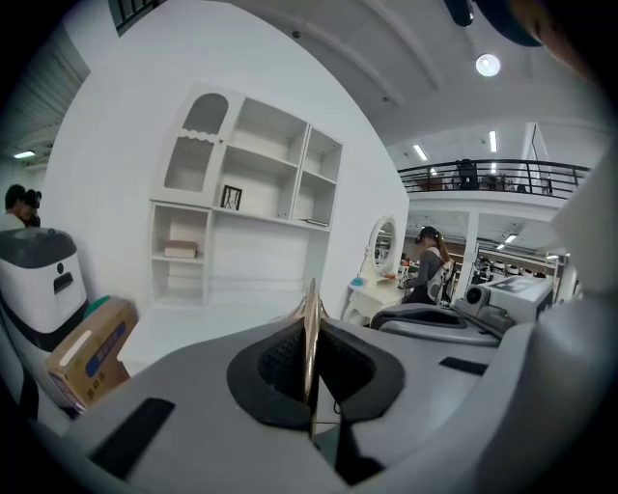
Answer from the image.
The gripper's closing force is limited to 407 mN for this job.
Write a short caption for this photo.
Gripper facing a white desk with shelves
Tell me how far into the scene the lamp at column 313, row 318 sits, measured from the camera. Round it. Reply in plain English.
I'd say 10 centimeters.
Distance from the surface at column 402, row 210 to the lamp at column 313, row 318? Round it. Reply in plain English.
Somewhere around 230 centimeters.
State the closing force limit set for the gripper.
The gripper's closing force is limited to 407 mN.
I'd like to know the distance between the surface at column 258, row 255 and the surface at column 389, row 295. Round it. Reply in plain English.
roughly 126 centimeters
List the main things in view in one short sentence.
A grey gripper, a white desk with shelves, a cardboard box, an oval mirror, other robotic equipment and a few people are in view.
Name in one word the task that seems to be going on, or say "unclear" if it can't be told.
Unclear
